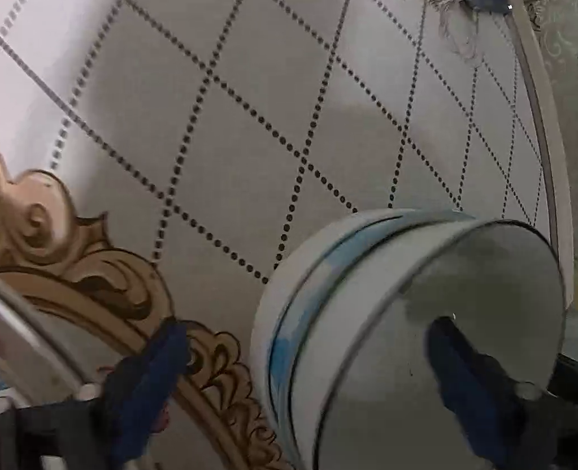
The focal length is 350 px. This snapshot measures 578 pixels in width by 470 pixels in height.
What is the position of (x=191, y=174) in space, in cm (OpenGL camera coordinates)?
(-4.2, 2.6, -14.3)

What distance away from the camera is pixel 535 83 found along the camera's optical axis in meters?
0.242

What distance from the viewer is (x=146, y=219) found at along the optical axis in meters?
0.138

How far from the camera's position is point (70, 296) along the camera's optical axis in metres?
0.127

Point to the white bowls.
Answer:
(412, 349)

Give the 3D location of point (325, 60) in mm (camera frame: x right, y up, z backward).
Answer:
(18, 89, -162)

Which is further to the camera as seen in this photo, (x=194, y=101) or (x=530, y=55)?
(x=530, y=55)

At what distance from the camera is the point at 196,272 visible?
14.8cm

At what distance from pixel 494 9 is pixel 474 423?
0.308 meters

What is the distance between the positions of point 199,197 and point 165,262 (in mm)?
31

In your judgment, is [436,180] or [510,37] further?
[510,37]

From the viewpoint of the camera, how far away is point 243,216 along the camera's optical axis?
0.154 metres

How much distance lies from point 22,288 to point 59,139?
0.066 m

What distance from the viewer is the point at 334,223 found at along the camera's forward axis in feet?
0.543

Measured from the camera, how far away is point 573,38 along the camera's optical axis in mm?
300

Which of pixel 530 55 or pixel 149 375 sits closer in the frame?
pixel 149 375

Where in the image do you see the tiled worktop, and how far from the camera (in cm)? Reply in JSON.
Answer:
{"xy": [248, 67], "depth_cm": 14.7}

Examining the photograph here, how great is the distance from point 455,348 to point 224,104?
0.132 meters

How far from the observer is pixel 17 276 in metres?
0.116
